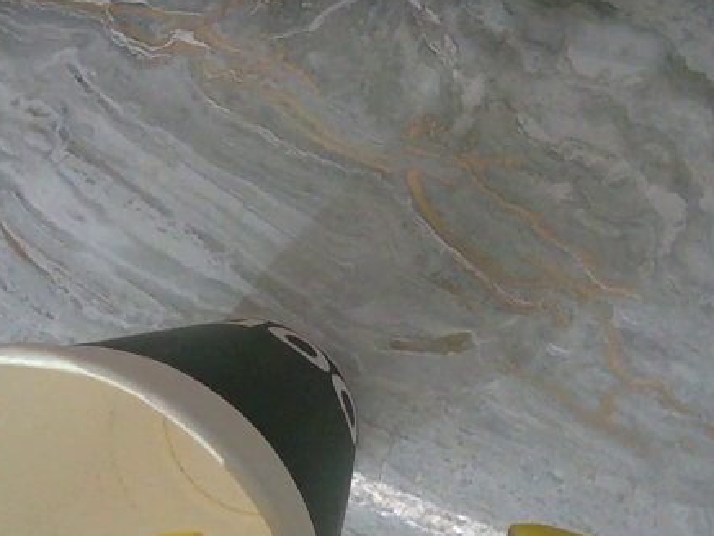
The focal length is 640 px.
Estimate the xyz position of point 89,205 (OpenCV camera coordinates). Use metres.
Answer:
(-0.085, -0.020, 0.202)

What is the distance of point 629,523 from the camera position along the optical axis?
18.2 cm

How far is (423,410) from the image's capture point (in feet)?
0.62

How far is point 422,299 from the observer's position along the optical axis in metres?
0.19

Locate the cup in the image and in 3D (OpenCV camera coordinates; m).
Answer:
[254, 399], at (-0.018, 0.023, 0.111)

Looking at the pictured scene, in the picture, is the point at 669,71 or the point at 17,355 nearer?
the point at 17,355

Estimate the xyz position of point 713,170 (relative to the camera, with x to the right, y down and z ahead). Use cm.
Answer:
(9.5, -2.6, 17.2)

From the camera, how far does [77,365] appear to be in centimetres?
8.8

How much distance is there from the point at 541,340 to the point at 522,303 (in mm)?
12

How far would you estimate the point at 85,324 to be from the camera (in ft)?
0.67

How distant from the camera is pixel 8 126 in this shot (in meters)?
0.20

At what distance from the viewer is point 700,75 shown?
171mm

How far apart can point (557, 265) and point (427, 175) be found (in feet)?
0.15

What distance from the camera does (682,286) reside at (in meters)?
0.17

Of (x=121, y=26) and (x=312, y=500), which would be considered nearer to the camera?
(x=312, y=500)

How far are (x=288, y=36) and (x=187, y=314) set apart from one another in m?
0.09

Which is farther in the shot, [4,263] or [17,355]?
[4,263]
